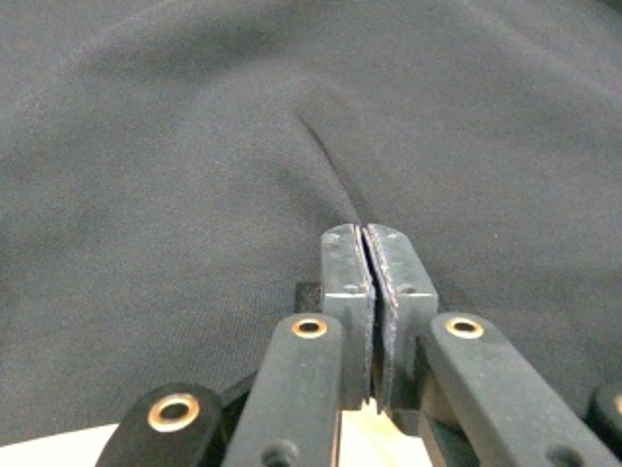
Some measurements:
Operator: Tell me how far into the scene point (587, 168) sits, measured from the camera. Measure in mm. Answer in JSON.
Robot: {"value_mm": 164}
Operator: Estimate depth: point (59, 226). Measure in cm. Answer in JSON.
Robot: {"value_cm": 16.5}
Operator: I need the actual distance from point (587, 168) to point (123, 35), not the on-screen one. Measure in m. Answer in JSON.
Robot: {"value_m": 0.198}
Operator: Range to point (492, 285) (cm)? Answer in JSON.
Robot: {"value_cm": 14.3}
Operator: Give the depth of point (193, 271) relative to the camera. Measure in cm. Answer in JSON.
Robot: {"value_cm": 15.1}
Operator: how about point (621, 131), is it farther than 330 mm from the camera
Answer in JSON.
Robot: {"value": false}
